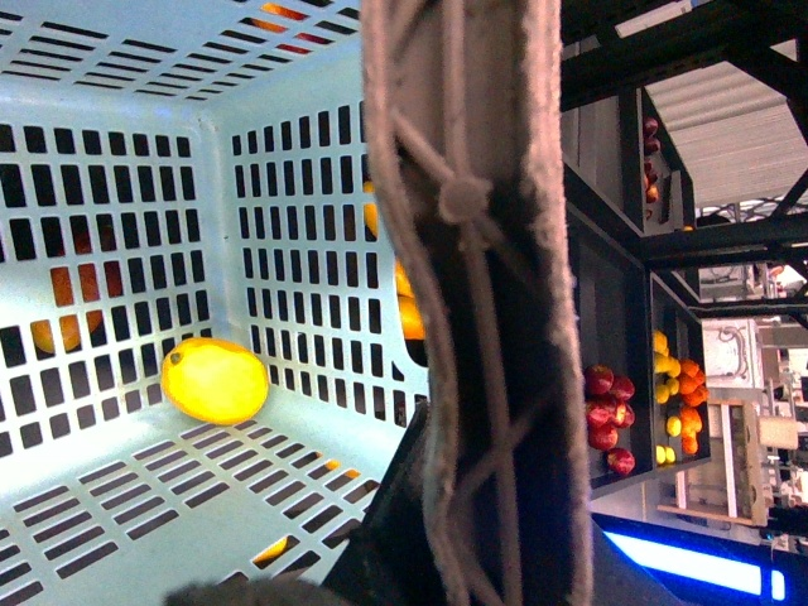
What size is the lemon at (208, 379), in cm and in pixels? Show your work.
Real size ≈ 6.7 cm
Edges: (160, 373), (268, 388)
Size in pixels = sqrt((268 - 160)^2 + (388 - 373)^2) = 109 px
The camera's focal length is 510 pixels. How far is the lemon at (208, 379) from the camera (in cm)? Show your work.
Distance = focal length * real size / size in pixels = 510 * 6.7 / 109 = 31.3 cm
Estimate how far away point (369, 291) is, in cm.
28.4
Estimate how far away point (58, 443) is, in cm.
28.1
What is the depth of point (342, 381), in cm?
31.2
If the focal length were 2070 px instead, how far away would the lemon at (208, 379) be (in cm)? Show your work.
Distance = focal length * real size / size in pixels = 2070 * 6.7 / 109 = 127.2 cm
